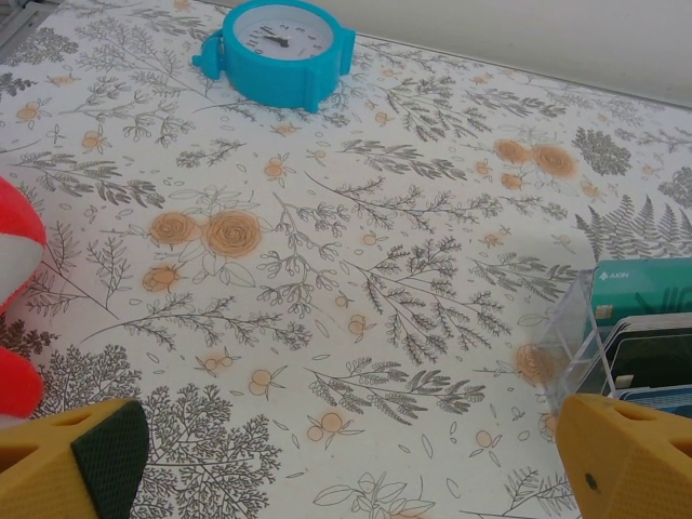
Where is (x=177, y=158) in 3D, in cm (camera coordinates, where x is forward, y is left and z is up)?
(32.7, 12.6, 7.8)

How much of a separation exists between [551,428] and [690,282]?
0.120 metres

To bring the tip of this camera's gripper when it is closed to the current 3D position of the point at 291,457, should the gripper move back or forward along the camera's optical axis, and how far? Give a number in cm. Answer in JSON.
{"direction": "forward", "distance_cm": 13.6}

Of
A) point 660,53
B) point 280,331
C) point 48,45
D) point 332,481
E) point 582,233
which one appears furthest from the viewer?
point 660,53

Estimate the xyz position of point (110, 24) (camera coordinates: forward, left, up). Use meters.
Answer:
(0.400, 0.219, 0.224)

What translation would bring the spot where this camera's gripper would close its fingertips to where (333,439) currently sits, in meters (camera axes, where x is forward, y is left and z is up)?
(0.144, 0.006, -0.066)

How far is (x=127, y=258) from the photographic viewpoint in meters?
0.277

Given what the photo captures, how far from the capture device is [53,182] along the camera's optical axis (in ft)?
0.981

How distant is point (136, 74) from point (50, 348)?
0.820ft

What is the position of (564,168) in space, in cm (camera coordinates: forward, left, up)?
(38.5, -20.4, 8.4)

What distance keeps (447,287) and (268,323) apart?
126 millimetres

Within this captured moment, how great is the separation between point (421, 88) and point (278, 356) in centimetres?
30.0

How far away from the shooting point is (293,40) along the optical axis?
1.240 ft

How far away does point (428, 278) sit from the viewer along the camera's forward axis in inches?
11.90

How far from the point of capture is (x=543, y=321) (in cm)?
29.7

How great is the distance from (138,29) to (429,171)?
0.307 m

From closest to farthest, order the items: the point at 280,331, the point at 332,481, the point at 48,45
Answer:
the point at 332,481 < the point at 280,331 < the point at 48,45

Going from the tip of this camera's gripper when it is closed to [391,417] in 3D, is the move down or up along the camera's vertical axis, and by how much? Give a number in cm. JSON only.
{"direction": "down", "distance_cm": 5.8}

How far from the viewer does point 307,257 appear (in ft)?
0.974

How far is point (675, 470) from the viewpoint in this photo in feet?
0.201

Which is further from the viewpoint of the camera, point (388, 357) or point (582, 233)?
point (582, 233)

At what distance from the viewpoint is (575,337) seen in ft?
0.803

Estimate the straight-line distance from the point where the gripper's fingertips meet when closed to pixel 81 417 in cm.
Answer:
5.4

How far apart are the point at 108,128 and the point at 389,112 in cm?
23.7

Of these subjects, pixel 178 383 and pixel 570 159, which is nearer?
pixel 178 383

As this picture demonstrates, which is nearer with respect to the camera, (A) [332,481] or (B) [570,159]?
(A) [332,481]

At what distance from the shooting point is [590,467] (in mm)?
82
